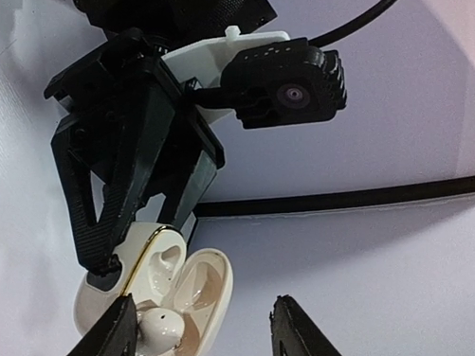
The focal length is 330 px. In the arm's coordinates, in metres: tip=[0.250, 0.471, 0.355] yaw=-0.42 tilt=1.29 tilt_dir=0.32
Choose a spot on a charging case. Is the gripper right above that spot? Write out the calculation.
Charging case: pixel (192, 286)
Going straight down, the gripper lands at: (153, 305)
Error right in the image ≈ 0.018 m
Error up in the image ≈ 0.005 m
Image right, in the arm's axes = (cos(yaw), sin(yaw)) = (cos(-0.42), sin(-0.42)) = (0.913, -0.408)
Image up, in the arm's axes = (-sin(yaw), cos(yaw)) = (0.408, 0.913)
Move = error right × image right + error up × image up = 0.018 × (0.913, -0.408) + 0.005 × (0.408, 0.913) = (0.018, -0.003) m
Target = tip + move = (0.250, 0.471) + (0.018, -0.003) = (0.268, 0.468) m
Length of the move = √(0.018² + (-0.003)²) = 0.018 m
Lined up (within 0.02 m)? 0.018 < 0.02, so yes
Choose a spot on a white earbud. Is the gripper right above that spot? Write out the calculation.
White earbud: pixel (161, 326)
Going straight down, the gripper lands at: (153, 305)
Error right in the image ≈ -0.010 m (measured in the arm's xy plane; from this camera angle, the point appears right of the landing spot)
Error up in the image ≈ -0.004 m
Image right, in the arm's axes = (cos(yaw), sin(yaw)) = (cos(-0.42), sin(-0.42)) = (0.913, -0.408)
Image up, in the arm's axes = (-sin(yaw), cos(yaw)) = (0.408, 0.913)
Move = error right × image right + error up × image up = -0.010 × (0.913, -0.408) + (-0.004) × (0.408, 0.913) = (-0.011, 0.000) m
Target = tip + move = (0.250, 0.471) + (-0.011, 0.000) = (0.239, 0.471) m
Length of the move = √((-0.011)² + 0.000²) = 0.011 m
Lined up (within 0.02 m)? 0.011 < 0.02, so yes
